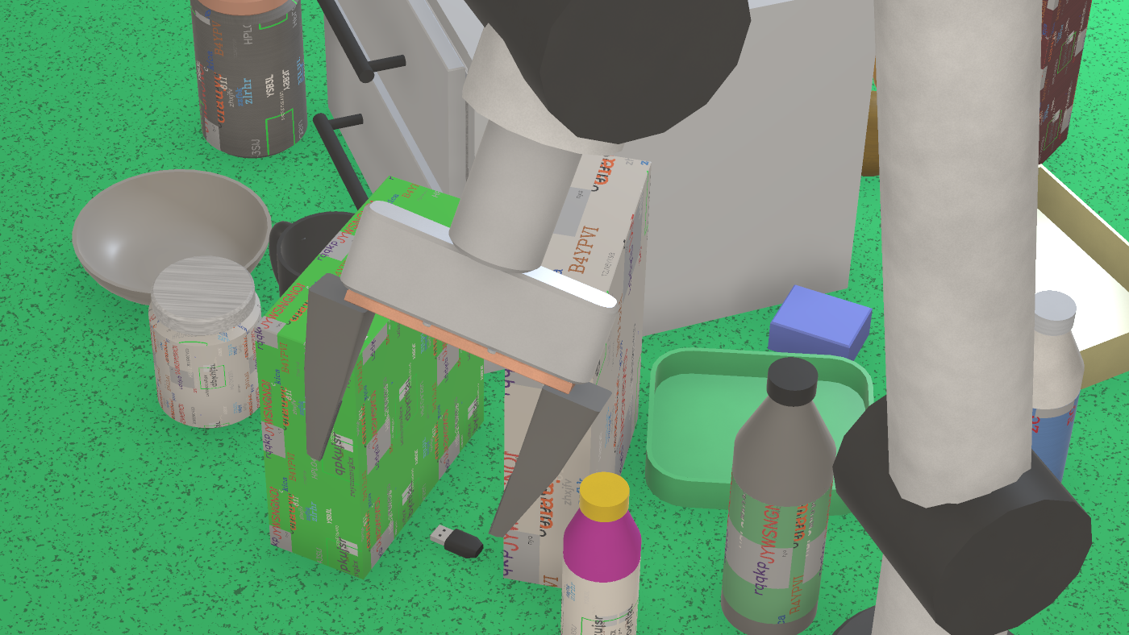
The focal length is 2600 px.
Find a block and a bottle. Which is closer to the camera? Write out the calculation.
Block: pixel (819, 325), depth: about 185.5 cm
Bottle: pixel (601, 561), depth: about 157.5 cm
Compare the depths: 157.5 < 185.5
Closer to the camera: bottle
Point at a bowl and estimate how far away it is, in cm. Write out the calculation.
Pixel: (168, 227)
Endpoints: (79, 259), (263, 202)
Size in the image = sqrt((263 - 79)^2 + (259 - 202)^2) = 193 px
Actual size: about 14.1 cm
Depth = focal length * actual size / size in the image = 2600 * 14.1 / 193 = 189.9 cm
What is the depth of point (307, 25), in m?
2.17
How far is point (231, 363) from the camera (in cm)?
176.1
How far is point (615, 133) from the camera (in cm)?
118.5
